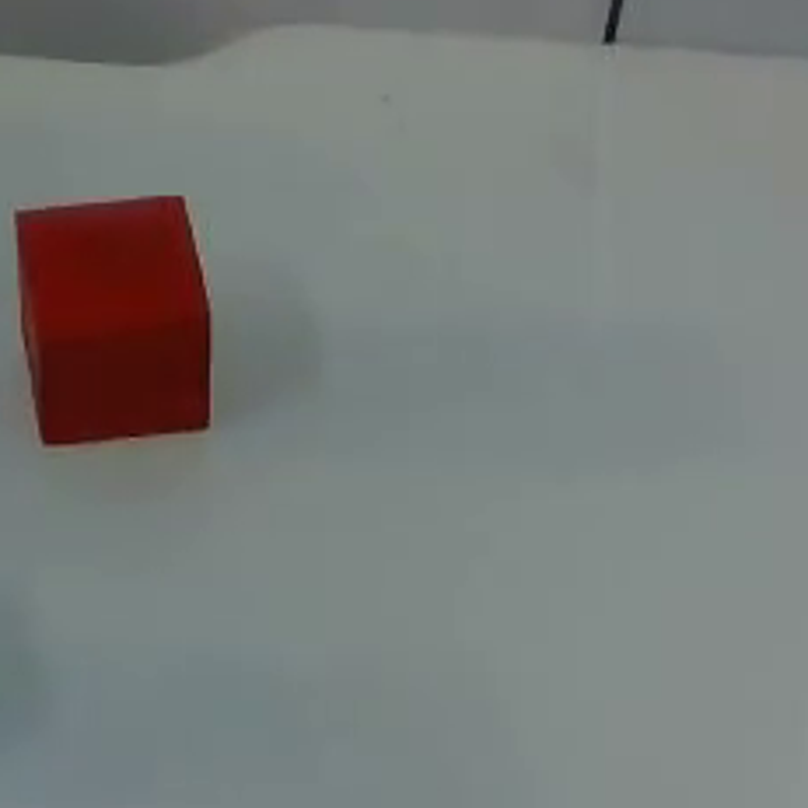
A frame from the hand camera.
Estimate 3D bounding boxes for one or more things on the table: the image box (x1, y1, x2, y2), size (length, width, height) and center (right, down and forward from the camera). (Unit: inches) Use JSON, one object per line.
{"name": "red cube", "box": [17, 196, 210, 444], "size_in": [2.0, 2.0, 1.9], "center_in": [-3.4, -0.8, 24.1]}

